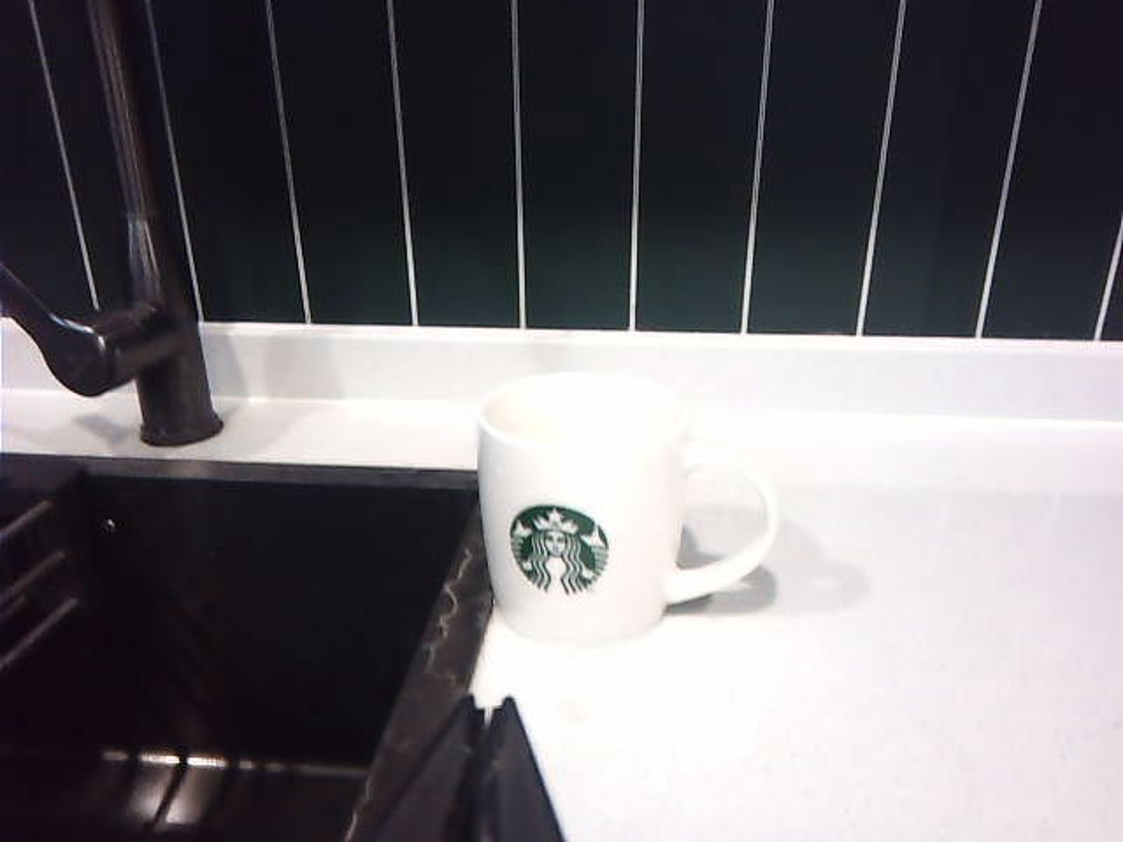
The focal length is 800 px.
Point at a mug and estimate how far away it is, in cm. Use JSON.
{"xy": [586, 456], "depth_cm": 28.3}
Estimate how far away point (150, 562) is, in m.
0.47
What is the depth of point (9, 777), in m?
0.51
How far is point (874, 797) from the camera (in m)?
0.26
